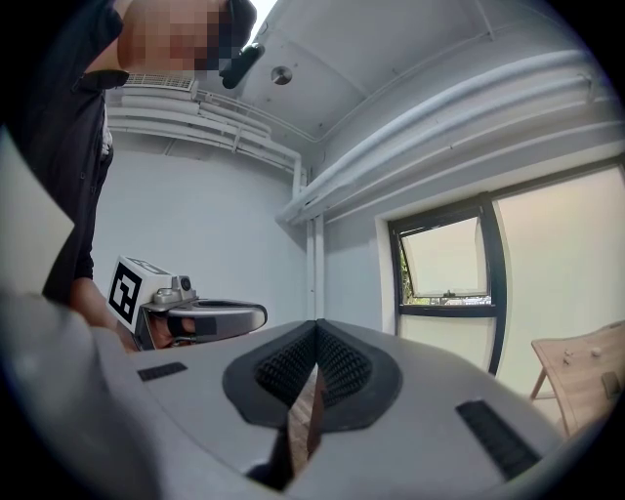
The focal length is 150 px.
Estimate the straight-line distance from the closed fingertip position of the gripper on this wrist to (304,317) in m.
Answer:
2.08

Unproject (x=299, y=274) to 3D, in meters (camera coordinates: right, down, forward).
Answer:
(-0.247, 0.374, 2.043)

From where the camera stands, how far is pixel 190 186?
1352 millimetres

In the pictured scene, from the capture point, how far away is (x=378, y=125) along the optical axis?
1.20 metres

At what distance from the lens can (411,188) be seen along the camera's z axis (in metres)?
1.07

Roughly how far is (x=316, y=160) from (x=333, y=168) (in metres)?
1.28

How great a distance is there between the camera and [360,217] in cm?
150.5

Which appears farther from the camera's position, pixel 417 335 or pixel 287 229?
pixel 287 229

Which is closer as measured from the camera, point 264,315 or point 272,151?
point 264,315

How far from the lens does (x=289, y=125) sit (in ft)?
5.29

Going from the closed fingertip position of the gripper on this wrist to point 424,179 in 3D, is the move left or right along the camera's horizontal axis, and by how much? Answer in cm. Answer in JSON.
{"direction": "right", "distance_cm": 86.9}

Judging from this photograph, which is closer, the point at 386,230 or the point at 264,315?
the point at 264,315

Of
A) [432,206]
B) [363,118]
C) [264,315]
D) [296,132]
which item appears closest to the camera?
[264,315]

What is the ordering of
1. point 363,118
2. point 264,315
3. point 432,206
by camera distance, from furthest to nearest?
point 363,118 > point 432,206 > point 264,315

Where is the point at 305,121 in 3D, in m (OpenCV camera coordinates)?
(-0.169, -1.818, 1.739)

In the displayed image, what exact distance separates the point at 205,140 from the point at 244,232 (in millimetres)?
1226

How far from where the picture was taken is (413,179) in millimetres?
1048

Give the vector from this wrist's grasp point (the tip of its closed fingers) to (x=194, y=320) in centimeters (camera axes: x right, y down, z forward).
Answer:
(-12.6, 2.6, 1.8)

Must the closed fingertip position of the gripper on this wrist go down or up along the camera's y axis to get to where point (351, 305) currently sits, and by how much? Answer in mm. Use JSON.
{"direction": "down", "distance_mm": 552}

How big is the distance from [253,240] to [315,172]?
1.33 metres

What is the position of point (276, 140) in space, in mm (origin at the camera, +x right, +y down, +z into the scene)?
(-634, -1710, 1994)

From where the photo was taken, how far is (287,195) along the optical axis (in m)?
2.15

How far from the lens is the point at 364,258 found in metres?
1.42

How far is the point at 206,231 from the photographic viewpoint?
1428 mm

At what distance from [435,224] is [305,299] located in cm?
179.4

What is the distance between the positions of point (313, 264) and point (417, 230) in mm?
1164

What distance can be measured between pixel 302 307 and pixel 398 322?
123.8cm
